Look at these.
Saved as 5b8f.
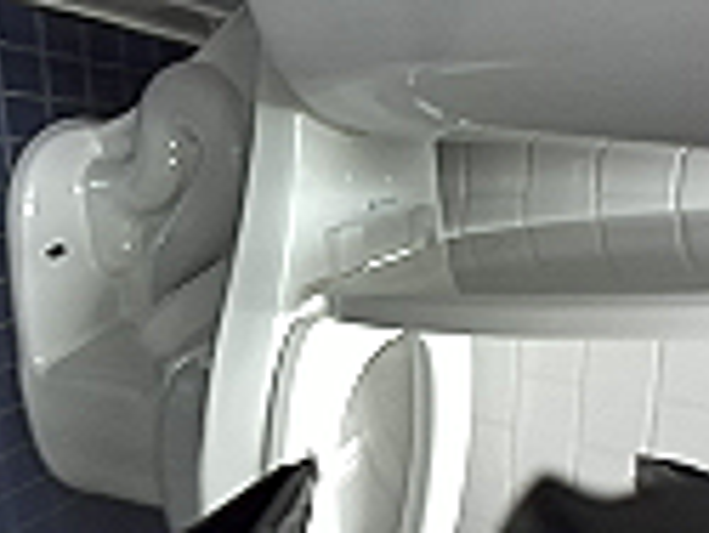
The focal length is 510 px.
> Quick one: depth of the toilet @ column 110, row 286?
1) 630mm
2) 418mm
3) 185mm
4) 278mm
1) 630mm
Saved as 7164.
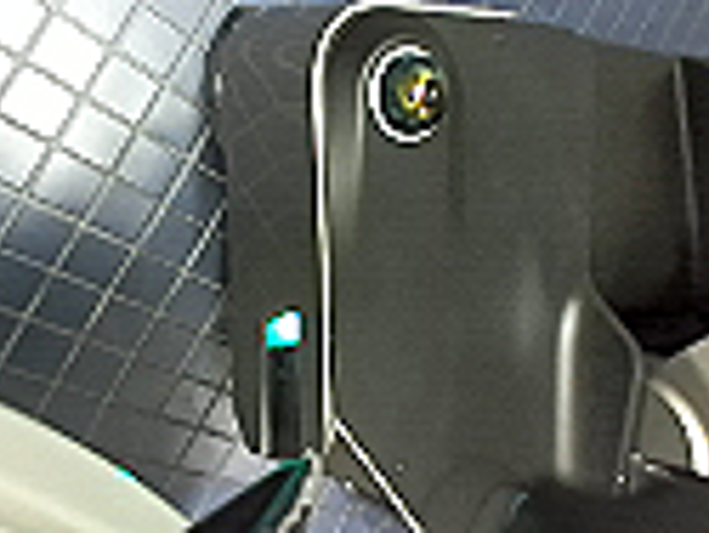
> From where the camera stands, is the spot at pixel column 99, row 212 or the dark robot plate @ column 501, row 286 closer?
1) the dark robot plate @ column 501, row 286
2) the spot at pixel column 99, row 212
1) the dark robot plate @ column 501, row 286
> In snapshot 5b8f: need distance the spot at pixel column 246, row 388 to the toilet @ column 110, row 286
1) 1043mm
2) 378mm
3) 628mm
2) 378mm
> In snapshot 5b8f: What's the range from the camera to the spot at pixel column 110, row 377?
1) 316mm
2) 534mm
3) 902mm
2) 534mm
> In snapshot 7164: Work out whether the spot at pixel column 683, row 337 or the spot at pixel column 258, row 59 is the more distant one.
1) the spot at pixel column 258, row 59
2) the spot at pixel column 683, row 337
2) the spot at pixel column 683, row 337
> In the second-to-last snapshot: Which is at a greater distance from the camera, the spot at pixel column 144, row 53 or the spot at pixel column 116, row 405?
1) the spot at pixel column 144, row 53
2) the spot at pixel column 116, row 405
1) the spot at pixel column 144, row 53
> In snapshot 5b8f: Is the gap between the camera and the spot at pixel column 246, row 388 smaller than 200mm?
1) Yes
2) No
2) No
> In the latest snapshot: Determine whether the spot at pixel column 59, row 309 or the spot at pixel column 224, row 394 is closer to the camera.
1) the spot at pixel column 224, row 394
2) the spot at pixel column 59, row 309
2) the spot at pixel column 59, row 309
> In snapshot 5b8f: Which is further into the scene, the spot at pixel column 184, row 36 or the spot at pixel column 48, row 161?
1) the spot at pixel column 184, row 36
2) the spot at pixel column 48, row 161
1) the spot at pixel column 184, row 36
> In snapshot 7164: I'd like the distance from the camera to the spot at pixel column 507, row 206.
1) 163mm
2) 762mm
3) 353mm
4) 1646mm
3) 353mm
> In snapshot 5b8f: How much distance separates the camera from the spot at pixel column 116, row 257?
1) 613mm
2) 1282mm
1) 613mm
